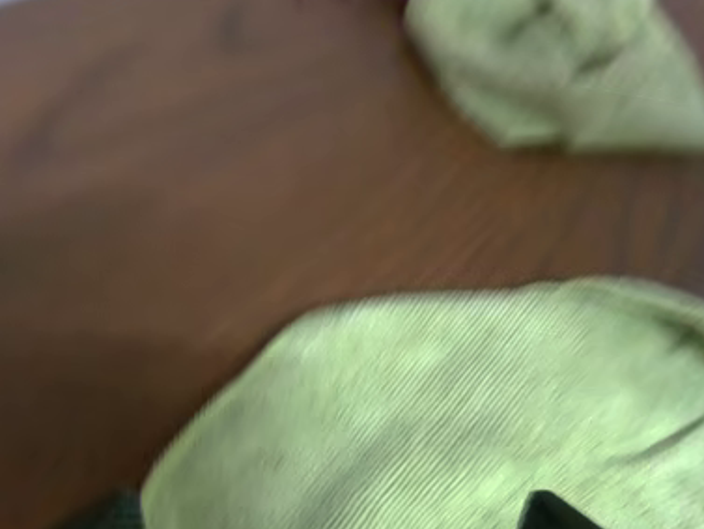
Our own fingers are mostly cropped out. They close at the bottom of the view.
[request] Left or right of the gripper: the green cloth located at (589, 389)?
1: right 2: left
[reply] 1
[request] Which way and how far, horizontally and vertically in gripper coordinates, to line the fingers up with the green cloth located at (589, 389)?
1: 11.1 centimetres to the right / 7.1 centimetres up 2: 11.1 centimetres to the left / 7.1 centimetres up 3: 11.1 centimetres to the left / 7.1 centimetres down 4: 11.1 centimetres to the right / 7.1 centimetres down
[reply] 4
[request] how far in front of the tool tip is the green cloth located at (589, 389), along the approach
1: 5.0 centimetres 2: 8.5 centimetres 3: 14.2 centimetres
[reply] 3
